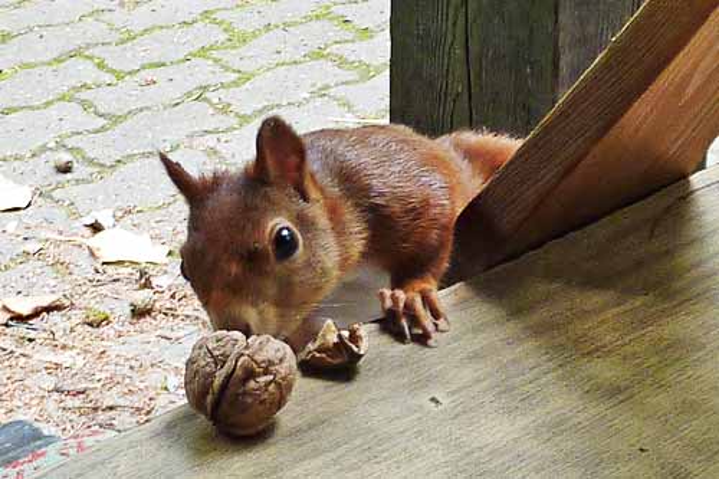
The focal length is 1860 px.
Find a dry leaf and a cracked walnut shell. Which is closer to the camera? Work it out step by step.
Dry leaf: pixel (125, 248), depth ≈ 125.3 cm
Cracked walnut shell: pixel (239, 380), depth ≈ 58.7 cm
Comparison: 58.7 < 125.3
Closer: cracked walnut shell
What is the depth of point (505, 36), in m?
0.865
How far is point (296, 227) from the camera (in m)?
0.772
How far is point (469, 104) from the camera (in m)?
0.909
